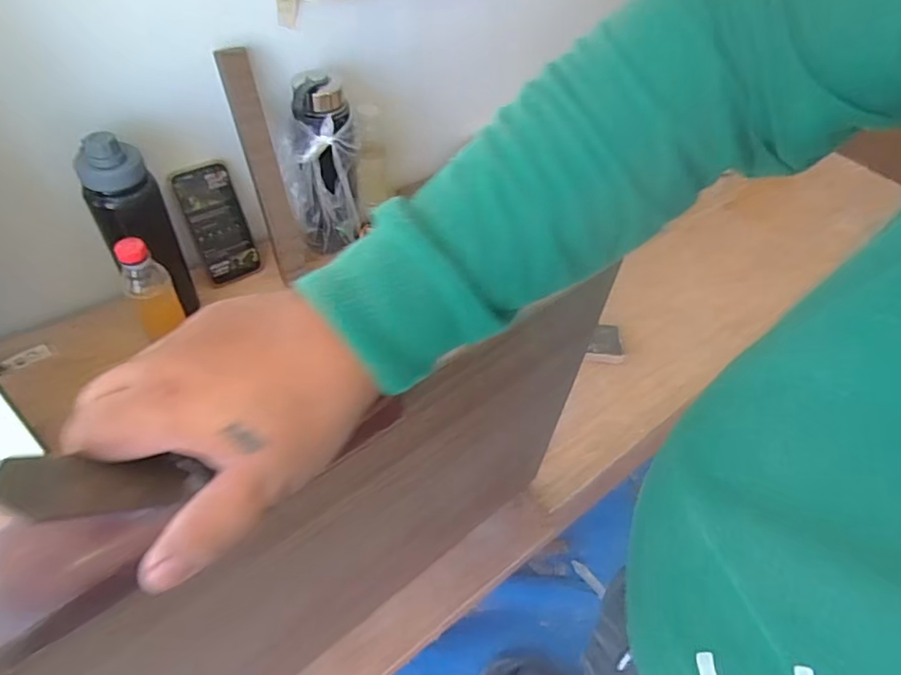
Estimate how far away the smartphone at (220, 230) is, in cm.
83.2
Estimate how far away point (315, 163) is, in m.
0.79
